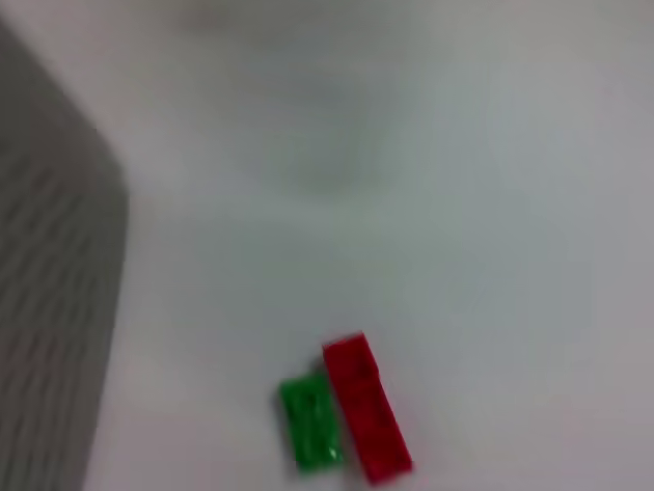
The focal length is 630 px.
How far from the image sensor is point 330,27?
230mm

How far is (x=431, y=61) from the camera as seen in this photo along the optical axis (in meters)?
0.229

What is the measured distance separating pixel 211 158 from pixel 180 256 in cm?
3.6

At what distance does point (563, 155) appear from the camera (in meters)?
0.225

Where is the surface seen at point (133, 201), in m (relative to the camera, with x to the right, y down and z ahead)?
(-0.067, -0.015, 0.220)

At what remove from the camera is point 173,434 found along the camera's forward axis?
0.209 metres

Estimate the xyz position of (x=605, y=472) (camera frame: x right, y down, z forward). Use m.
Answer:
(0.091, 0.075, 0.210)

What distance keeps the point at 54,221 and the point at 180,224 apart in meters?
0.065

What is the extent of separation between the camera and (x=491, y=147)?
0.225 meters

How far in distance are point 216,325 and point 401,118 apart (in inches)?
3.83

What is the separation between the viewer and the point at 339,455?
7.84 inches

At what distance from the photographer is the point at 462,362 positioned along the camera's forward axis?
21.4 centimetres

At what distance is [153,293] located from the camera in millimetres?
216

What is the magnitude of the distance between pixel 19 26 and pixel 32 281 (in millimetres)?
127

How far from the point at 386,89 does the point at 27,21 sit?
0.131 m

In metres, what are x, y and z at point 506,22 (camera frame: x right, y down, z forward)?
(0.064, -0.081, 0.231)

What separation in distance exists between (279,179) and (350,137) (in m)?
0.029

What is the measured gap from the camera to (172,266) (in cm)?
21.7
